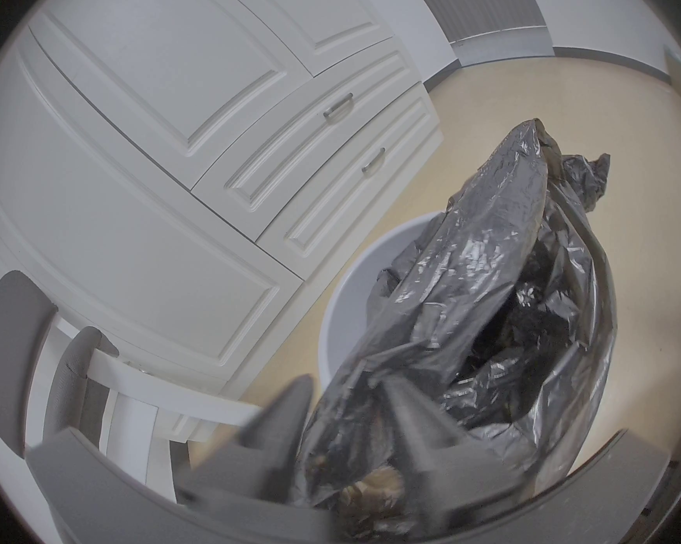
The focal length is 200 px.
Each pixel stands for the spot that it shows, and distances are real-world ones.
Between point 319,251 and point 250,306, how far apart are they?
0.784 ft

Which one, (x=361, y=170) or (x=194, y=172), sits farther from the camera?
(x=361, y=170)

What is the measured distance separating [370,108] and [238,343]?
76.3cm

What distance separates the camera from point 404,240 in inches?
8.80

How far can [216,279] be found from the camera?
0.435 m

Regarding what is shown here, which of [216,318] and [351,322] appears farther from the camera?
[216,318]

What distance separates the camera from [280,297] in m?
0.543

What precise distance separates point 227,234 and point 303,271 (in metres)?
0.224

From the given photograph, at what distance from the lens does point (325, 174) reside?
49.1 cm

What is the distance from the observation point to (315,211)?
0.517 m

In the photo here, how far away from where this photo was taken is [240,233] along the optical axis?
43.5 centimetres

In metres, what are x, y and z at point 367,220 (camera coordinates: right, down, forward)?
(0.084, -0.163, 0.621)

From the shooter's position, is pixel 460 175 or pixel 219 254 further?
pixel 460 175

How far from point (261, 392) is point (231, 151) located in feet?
2.155

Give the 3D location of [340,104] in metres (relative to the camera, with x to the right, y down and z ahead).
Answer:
(-0.003, -0.429, 0.426)

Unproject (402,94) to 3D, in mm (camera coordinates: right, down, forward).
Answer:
(198, -580, 507)

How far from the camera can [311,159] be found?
454mm

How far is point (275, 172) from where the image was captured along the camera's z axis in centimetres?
42.6

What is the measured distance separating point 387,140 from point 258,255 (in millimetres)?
509

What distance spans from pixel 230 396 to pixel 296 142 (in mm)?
777

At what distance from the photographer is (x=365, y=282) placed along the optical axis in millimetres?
235

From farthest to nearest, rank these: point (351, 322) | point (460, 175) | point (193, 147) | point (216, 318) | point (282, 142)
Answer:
point (460, 175) > point (216, 318) > point (282, 142) > point (193, 147) > point (351, 322)

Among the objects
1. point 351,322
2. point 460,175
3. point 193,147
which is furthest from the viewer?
point 460,175
